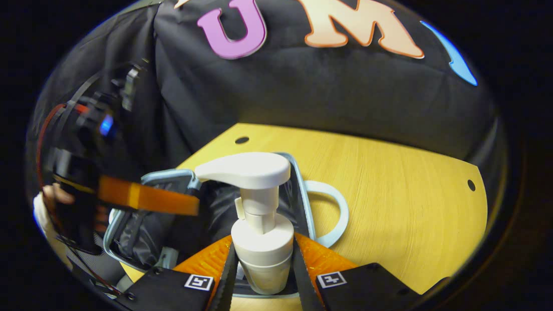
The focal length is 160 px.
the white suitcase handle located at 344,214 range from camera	25.4 centimetres
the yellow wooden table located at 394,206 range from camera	27.5 centimetres
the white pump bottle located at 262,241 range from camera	9.0 centimetres
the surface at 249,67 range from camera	46.7 centimetres
